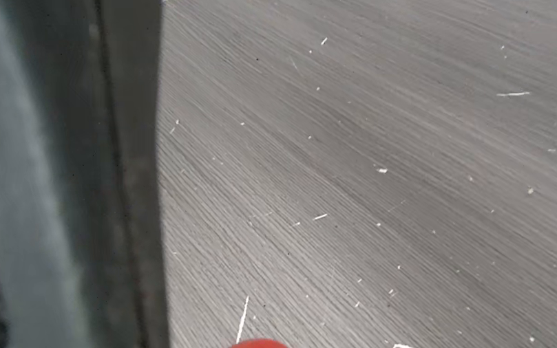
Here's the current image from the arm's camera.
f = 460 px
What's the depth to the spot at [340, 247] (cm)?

~30.6 centimeters

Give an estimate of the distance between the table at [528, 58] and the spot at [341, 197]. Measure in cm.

~19.2 centimeters

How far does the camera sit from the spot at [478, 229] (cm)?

~28.8 centimeters

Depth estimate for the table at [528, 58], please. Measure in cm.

~38.3 centimeters

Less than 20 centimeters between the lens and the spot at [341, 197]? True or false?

False

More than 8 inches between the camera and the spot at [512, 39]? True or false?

True

